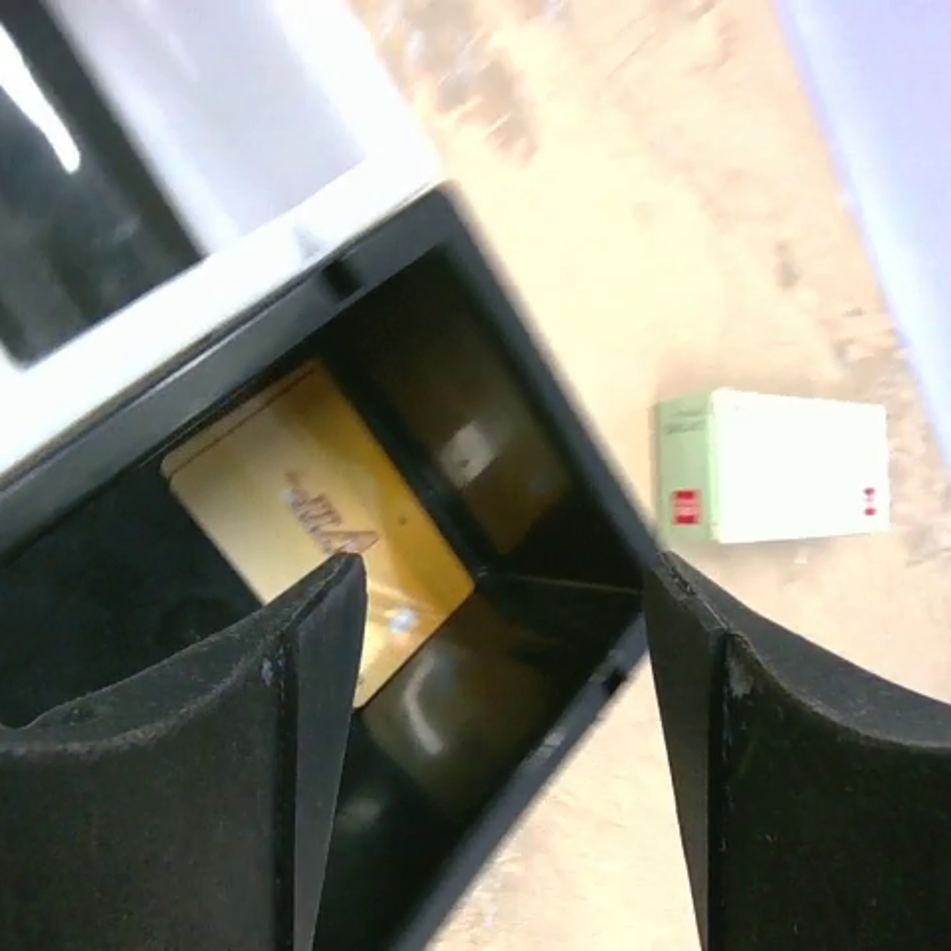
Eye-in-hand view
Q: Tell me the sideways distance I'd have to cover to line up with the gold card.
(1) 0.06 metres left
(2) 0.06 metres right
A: 1
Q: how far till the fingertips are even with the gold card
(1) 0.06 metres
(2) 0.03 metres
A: 1
